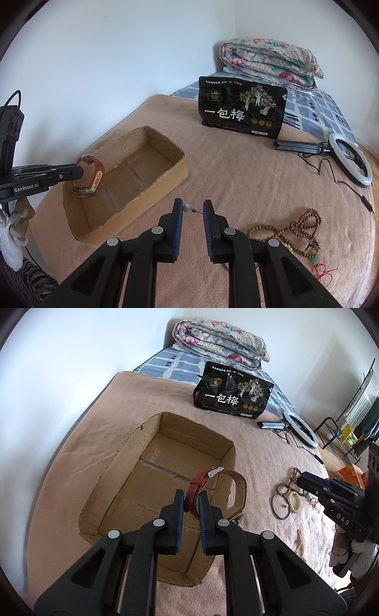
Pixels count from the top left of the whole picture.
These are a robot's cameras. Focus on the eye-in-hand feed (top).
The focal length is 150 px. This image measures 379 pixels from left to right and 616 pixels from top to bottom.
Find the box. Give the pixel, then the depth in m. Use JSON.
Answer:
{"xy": [166, 182], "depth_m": 0.252}

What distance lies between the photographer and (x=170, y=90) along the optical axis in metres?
0.67

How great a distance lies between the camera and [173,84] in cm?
66.9

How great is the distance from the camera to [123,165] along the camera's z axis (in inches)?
13.41

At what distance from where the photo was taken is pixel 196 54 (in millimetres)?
692

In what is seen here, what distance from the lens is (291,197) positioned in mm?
245

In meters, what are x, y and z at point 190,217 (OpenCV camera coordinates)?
(-0.001, 0.094, 0.247)

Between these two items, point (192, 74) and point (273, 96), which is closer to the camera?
point (273, 96)

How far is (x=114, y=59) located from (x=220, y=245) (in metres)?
0.59

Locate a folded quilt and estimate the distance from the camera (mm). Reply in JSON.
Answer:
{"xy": [268, 61], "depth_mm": 686}

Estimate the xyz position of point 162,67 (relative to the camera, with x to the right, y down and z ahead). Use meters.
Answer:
(-0.132, -0.450, 0.557)

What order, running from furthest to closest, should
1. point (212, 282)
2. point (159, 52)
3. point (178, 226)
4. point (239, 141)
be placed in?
point (159, 52), point (239, 141), point (212, 282), point (178, 226)

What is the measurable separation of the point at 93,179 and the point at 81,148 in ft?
1.23

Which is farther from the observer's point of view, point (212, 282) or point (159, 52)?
point (159, 52)

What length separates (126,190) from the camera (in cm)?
28.9

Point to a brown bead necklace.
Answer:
(291, 231)

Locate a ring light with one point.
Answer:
[351, 159]

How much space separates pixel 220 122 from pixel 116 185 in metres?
0.32

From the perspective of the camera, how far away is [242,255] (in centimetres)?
5.9

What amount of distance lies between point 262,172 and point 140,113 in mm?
469

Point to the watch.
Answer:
(94, 175)

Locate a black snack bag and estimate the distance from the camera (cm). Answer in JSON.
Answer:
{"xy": [243, 110], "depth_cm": 35.0}

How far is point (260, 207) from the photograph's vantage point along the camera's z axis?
0.799ft
